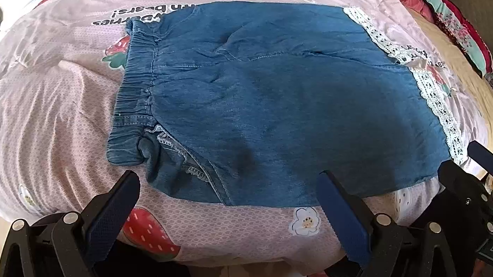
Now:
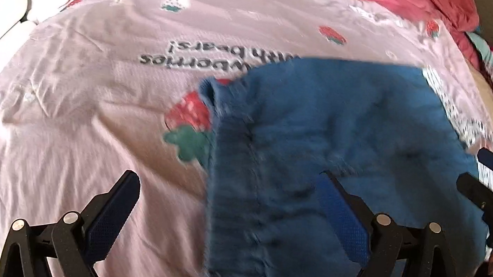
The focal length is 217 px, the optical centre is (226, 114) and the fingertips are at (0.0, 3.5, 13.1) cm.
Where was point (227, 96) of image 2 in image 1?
[142, 25]
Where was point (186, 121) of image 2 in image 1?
[119, 51]
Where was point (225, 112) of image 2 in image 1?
[137, 32]
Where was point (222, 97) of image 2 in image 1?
[137, 24]
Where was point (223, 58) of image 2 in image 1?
[149, 13]
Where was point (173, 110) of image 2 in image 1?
[112, 48]
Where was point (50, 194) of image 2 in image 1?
[26, 108]
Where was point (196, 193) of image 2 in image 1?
[118, 81]
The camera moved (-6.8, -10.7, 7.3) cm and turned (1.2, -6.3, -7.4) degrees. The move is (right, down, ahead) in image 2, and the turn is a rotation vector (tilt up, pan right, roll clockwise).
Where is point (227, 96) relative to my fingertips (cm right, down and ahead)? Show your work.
In image 1: (142, 25)
Lens distortion: too large to triangulate
Depth by eye: about 19.8 cm
Right of the camera = (x - centre x) * depth / focal length = (227 - 226) * 19.8 / 217 = 0.1 cm
Down from the camera = (y - centre y) * depth / focal length = (96 - 114) * 19.8 / 217 = -1.6 cm
Offset = (right, down, depth) - fingertips = (0.1, -1.6, 19.8) - (0.0, 3.5, 13.1) = (0.1, -5.1, 6.7) cm
Between the fingers? no
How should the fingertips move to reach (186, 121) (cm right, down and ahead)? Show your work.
In image 1: (119, 51)
Lens distortion: too large to triangulate
Depth by eye: about 21.0 cm
Right of the camera = (x - centre x) * depth / focal length = (186 - 226) * 21.0 / 217 = -3.9 cm
Down from the camera = (y - centre y) * depth / focal length = (121 - 114) * 21.0 / 217 = 0.7 cm
Offset = (right, down, depth) - fingertips = (-3.9, 0.7, 21.0) - (0.0, 3.5, 13.1) = (-3.9, -2.8, 7.9) cm
Between the fingers? no
